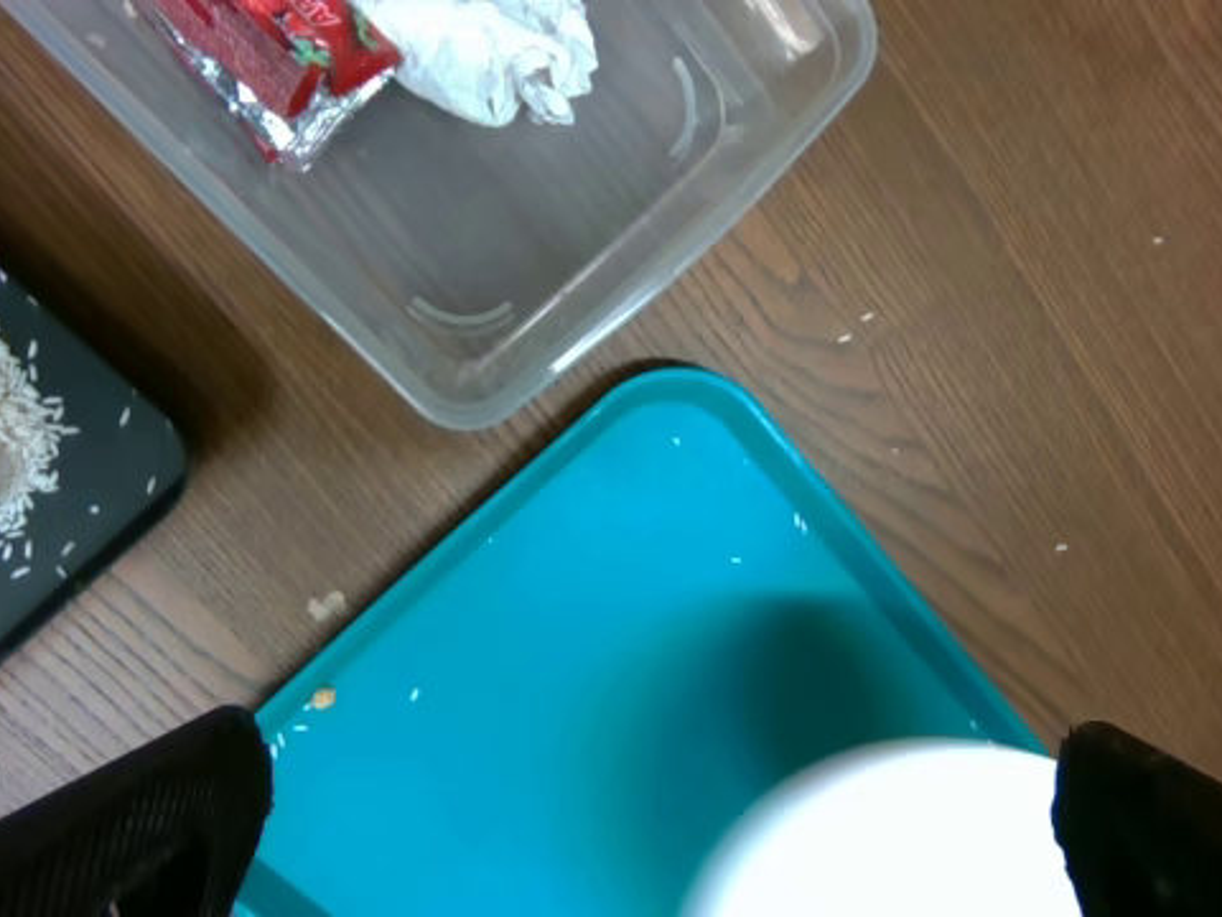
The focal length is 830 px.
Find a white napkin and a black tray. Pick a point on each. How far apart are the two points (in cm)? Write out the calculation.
White napkin: pixel (500, 52), depth ~ 27.7 cm
Black tray: pixel (120, 459), depth ~ 29.8 cm
Gap in the image plane ~ 19.8 cm
Depth gap = 29.8 - 27.7 = 2.1 cm
Straight-line distance = sqrt(gap in the image plane**2 + depth gap**2) = sqrt(19.8**2 + 2.1**2) = 19.9 cm
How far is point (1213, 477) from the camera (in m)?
0.438
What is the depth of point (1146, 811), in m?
0.078
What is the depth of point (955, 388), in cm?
39.3
